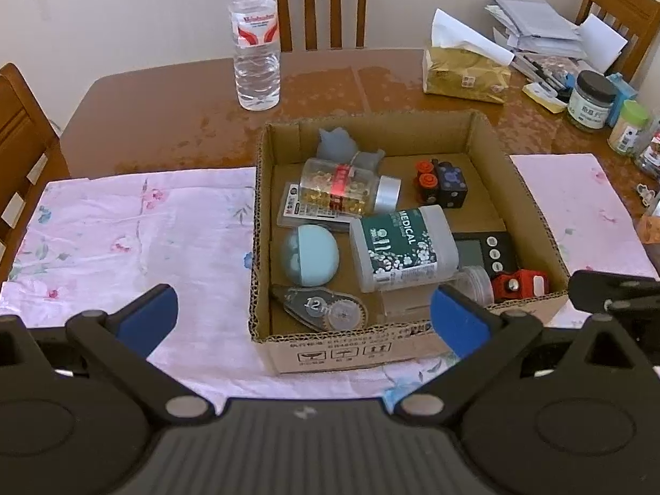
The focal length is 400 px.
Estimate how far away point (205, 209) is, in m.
0.432
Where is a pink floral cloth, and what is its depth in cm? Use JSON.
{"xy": [121, 242], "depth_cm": 40.4}
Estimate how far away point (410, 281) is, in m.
0.318
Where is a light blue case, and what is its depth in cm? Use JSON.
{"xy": [310, 253], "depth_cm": 34.3}
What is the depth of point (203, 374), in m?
0.307
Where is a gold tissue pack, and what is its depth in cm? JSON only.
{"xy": [465, 75], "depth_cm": 54.1}
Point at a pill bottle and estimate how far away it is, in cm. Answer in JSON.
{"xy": [350, 185], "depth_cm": 36.1}
